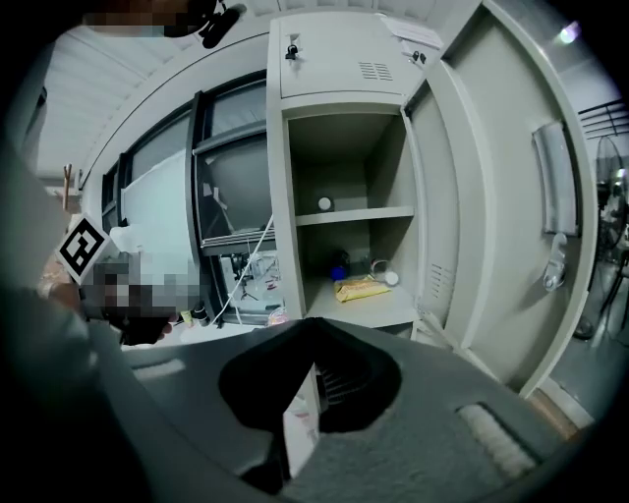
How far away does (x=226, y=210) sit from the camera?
107.9 centimetres

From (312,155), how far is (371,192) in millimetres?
261

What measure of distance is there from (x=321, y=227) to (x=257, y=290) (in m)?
1.306

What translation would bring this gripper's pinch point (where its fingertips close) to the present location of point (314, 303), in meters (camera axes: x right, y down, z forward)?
(0.005, 0.079, 0.236)

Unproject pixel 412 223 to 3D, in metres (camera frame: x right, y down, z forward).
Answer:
(0.212, -0.052, 0.291)

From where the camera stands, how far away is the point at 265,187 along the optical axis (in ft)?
3.293

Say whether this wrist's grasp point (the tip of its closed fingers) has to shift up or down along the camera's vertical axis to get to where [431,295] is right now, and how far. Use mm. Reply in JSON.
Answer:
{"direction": "down", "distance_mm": 33}

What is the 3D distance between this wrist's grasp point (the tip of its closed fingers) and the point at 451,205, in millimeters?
239

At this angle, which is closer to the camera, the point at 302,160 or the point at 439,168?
the point at 439,168

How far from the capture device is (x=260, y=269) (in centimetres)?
155.0

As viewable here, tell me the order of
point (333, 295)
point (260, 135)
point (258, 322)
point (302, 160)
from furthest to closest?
point (258, 322)
point (260, 135)
point (302, 160)
point (333, 295)

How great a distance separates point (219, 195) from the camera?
1052 mm

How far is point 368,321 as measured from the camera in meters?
0.269

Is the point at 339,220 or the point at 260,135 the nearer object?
the point at 339,220

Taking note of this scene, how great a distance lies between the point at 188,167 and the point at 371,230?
52.86 inches

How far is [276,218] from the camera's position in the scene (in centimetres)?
24.7

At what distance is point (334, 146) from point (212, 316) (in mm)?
1426

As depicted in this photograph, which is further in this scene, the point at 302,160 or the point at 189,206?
the point at 189,206

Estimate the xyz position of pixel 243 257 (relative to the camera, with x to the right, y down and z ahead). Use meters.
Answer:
(-0.651, 0.094, 1.288)

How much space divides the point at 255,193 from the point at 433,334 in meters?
1.191

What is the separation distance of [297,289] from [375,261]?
27.3 centimetres

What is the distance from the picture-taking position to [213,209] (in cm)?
108.4

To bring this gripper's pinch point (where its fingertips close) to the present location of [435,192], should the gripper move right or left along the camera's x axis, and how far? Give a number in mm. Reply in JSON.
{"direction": "right", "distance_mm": 202}

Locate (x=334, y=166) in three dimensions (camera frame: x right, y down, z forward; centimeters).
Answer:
(8.4, -34.4, 58.8)

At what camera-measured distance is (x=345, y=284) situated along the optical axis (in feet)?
1.248

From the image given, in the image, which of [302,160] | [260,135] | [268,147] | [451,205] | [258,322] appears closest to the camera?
[451,205]

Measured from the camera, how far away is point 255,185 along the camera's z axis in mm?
1008
